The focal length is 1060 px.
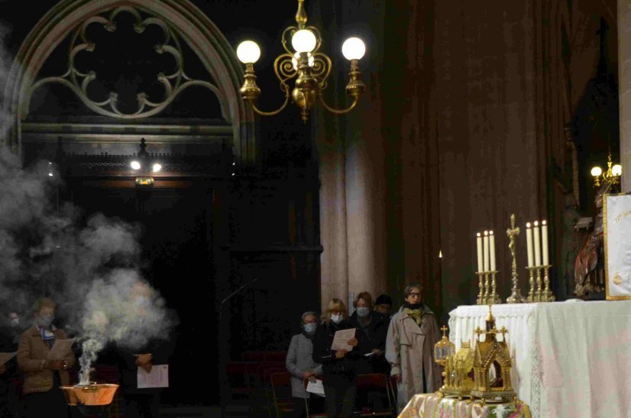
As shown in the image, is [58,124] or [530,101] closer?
[530,101]

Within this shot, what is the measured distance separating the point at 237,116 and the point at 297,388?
22.4ft

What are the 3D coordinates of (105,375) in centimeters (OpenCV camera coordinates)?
(-231, 183, 1166)

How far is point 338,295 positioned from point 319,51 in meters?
3.71

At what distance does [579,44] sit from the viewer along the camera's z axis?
1944 cm

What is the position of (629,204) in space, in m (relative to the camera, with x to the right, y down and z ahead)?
(2.19, -0.03, 7.35)

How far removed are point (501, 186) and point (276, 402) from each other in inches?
154

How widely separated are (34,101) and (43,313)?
7.24m

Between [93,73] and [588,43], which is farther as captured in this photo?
[588,43]

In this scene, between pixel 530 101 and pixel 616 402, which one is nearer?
pixel 616 402

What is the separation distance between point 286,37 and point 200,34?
4.44ft

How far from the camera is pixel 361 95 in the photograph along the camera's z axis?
15077 millimetres

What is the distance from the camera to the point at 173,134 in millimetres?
16171

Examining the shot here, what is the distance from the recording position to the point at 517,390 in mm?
5971

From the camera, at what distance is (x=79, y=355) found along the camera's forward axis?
11.5m

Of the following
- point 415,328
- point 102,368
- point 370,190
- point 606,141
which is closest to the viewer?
point 415,328

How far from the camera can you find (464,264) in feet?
44.2

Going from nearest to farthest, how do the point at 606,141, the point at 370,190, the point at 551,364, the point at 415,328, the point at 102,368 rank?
the point at 551,364 < the point at 415,328 < the point at 102,368 < the point at 370,190 < the point at 606,141

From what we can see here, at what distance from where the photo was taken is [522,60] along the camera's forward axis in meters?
13.1

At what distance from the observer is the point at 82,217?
15291 millimetres

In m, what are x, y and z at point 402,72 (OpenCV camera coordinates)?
(1.26, -1.95, 15.28)

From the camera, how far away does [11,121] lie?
15.5 metres

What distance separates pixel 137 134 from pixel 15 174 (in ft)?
6.18
